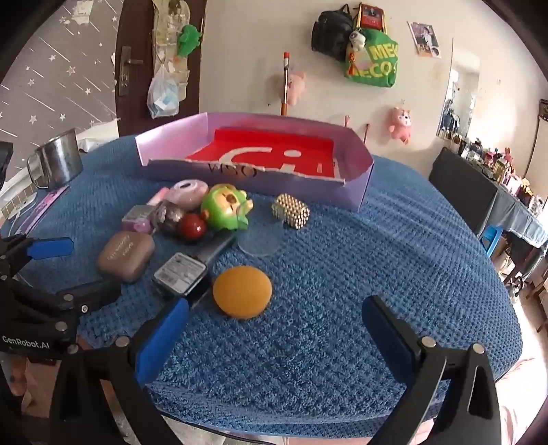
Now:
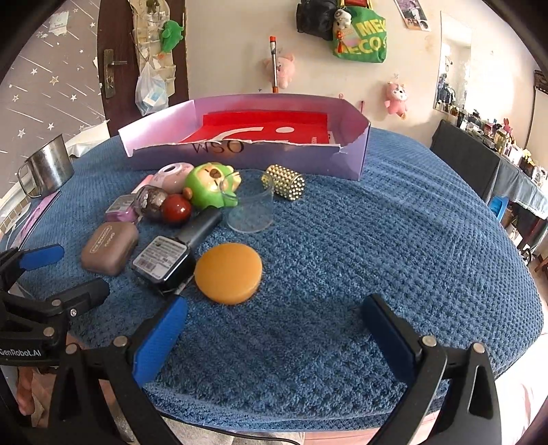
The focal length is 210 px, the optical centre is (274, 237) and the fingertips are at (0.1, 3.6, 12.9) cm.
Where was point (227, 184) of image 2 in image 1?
[242, 210]
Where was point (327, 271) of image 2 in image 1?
[325, 296]
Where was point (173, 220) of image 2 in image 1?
[189, 237]
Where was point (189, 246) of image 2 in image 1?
[207, 265]
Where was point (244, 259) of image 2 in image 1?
[255, 281]
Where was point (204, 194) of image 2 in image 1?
[219, 217]
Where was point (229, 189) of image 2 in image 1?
[243, 214]
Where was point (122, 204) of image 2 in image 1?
[139, 215]
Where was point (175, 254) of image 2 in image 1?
[195, 272]
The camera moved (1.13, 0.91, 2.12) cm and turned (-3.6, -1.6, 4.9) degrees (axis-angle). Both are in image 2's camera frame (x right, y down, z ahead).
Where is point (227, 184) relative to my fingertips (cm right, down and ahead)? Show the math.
In image 1: (242, 210)
Lens distortion: too large to triangulate
Depth: about 16.3 cm
Right of the camera: about -3.8 cm
Down from the camera: about -4.3 cm
From the fingertips = (right, down, depth) - fingertips = (-3.8, -4.3, 16.3) - (0.1, 3.6, 12.9) = (-3.9, -7.9, 3.4) cm
If I closed now, would that point be between the fingertips? no
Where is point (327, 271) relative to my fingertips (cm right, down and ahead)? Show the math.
In image 1: (325, 296)
Lens distortion: small
With the camera's turn undone = (325, 296) rotated by (3.6, 1.6, -4.9) degrees = (335, 278)
Shift in x = 335 - 327 = 8 px, too small to triangulate
Depth: about 12.9 cm
Right of the camera: about 3.4 cm
Down from the camera: about 2.2 cm
From the fingertips = (right, down, depth) - fingertips = (3.4, 2.2, 12.9) - (0.1, 3.6, 12.9) = (3.3, -1.4, 0.0) cm
If I closed now, would that point be between the fingertips? maybe
